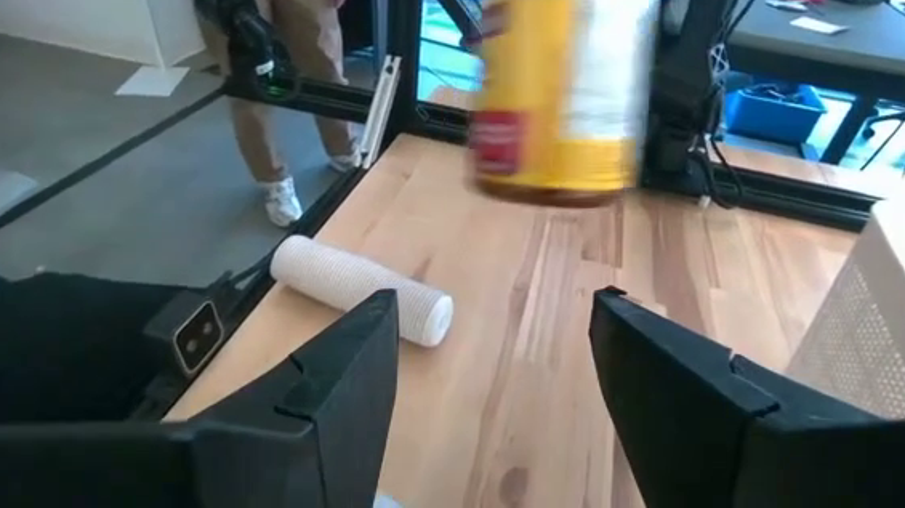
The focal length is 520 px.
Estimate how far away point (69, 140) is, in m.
2.174
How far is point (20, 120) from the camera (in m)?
2.255
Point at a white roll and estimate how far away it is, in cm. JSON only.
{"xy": [332, 274], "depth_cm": 44.2}
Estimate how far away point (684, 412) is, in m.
0.070
